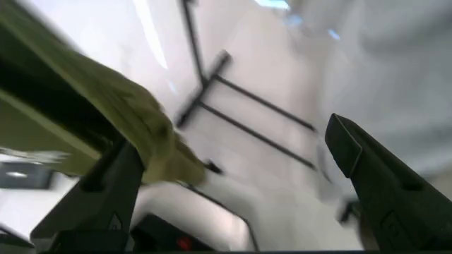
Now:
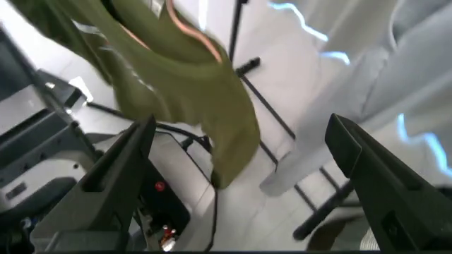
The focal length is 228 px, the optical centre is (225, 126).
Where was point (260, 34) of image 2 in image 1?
[218, 27]
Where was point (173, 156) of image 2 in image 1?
[184, 204]
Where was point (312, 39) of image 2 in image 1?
[272, 12]
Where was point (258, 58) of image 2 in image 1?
[224, 52]
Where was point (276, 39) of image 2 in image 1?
[236, 26]
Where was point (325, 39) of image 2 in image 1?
[286, 6]
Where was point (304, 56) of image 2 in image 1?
[271, 32]
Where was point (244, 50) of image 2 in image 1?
[209, 51]
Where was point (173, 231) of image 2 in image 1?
out of view
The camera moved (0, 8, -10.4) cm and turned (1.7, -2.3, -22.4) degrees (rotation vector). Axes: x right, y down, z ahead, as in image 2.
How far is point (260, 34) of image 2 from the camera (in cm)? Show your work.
Same point in image 1: (218, 27)
Lens distortion: small
With the camera's turn undone = (218, 27) rotated by (-1.7, 2.3, 22.4) degrees = (264, 41)
Shift in y = 41 - 34 = 7 px, too small to triangulate
Depth by eye ≈ 124.6 cm
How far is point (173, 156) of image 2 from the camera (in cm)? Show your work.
Same point in image 1: (184, 204)
Lens distortion: small
With the camera's turn undone = (184, 204) rotated by (-1.7, 2.3, 22.4) degrees = (165, 191)
Shift in y = 191 - 156 = 35 px
Pixels from centre = 191 - 126 = 65 px
Depth = (focal length × move down - pixels from centre × move ahead) / shift = (228 × 8 - 65 × (-10.4)) / 35 = (1824 - (-676)) / 35 = 2500 / 35 = 71.4 cm
